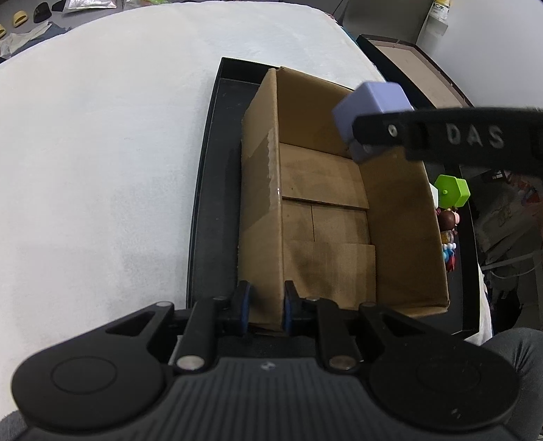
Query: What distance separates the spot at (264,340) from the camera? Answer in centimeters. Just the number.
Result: 22.0
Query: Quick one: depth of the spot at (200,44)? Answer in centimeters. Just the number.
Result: 32.2
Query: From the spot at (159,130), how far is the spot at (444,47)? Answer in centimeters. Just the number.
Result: 102.8
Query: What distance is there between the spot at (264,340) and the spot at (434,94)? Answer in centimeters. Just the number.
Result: 76.6
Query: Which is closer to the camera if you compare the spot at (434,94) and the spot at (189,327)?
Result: spot at (189,327)
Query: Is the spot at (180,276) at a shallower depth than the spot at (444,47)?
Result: Yes.
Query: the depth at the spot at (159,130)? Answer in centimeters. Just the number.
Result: 25.8
